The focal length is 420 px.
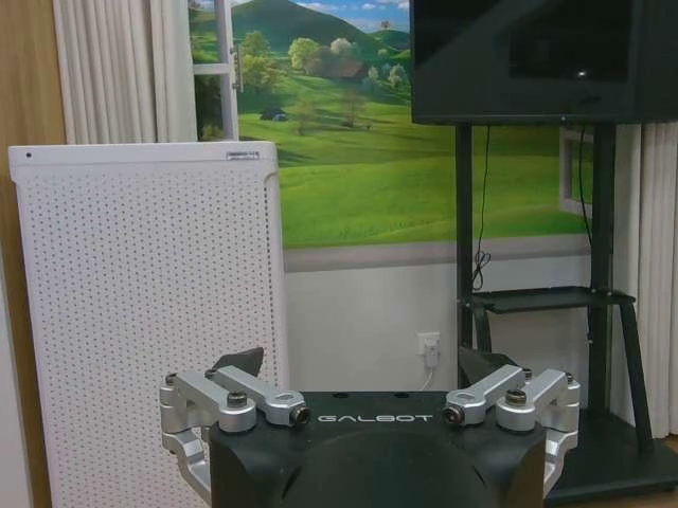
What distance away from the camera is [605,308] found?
4.918ft

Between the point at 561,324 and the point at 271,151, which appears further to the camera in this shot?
the point at 561,324

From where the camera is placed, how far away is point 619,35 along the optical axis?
1.27 m

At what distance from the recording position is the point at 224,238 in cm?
93.5

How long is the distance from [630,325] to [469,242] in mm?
596

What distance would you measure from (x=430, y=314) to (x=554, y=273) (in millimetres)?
511

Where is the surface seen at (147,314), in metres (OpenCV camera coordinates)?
(-0.435, 0.123, 0.932)

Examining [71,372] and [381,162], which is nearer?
[71,372]

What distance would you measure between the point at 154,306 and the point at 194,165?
12.88 inches

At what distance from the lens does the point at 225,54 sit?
4.555 feet

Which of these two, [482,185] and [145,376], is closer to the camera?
[145,376]

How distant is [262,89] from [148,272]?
0.80 m

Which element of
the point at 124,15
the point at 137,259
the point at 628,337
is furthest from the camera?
the point at 628,337

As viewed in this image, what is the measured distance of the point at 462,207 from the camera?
1.39m

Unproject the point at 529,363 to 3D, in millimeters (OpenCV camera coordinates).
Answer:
(733, 404, 1623)

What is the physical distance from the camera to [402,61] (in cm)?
144.8

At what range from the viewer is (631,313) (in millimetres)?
1373

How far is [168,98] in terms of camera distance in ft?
4.06

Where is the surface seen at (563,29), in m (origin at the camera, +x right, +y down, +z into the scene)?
(0.664, -0.694, 1.239)

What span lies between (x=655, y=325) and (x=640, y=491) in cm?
56.3

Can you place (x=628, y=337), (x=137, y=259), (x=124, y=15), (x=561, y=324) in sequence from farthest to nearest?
(x=561, y=324)
(x=628, y=337)
(x=124, y=15)
(x=137, y=259)

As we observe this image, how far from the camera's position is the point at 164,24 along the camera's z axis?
1224 millimetres

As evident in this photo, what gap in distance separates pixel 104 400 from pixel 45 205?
0.45 metres
